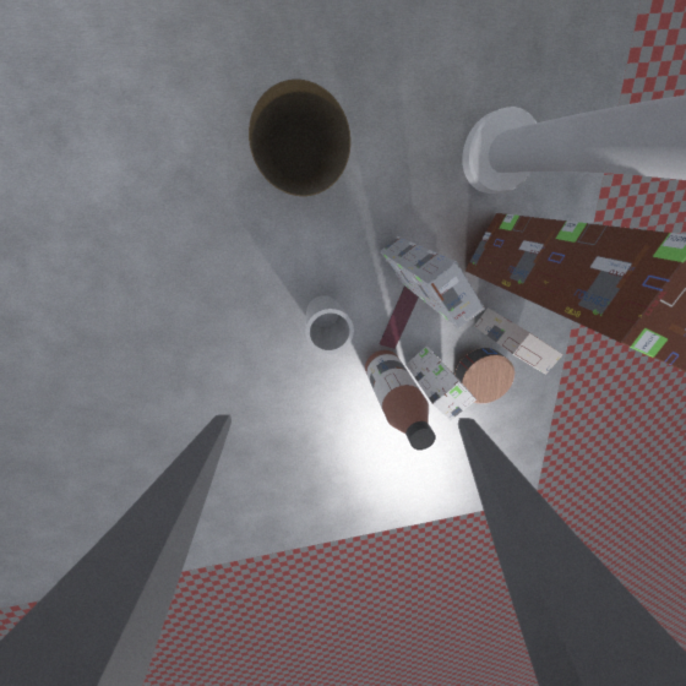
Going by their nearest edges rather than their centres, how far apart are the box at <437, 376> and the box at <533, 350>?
2.8 inches
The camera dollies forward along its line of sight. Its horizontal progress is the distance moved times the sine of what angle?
26 degrees
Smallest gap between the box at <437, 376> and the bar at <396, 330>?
1.3 inches
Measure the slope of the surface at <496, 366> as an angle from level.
0 degrees
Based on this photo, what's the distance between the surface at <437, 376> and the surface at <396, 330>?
3.5 inches
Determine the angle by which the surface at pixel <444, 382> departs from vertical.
0 degrees
